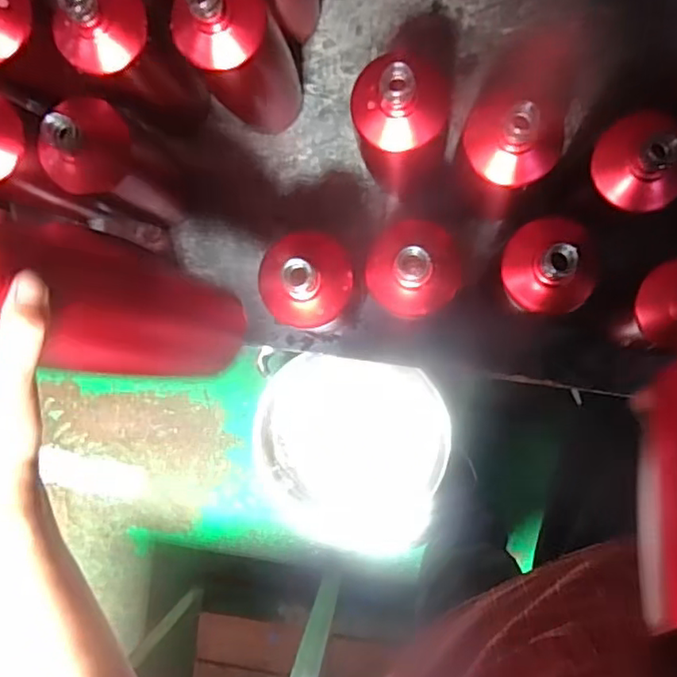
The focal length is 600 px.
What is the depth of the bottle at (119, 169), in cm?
55.9
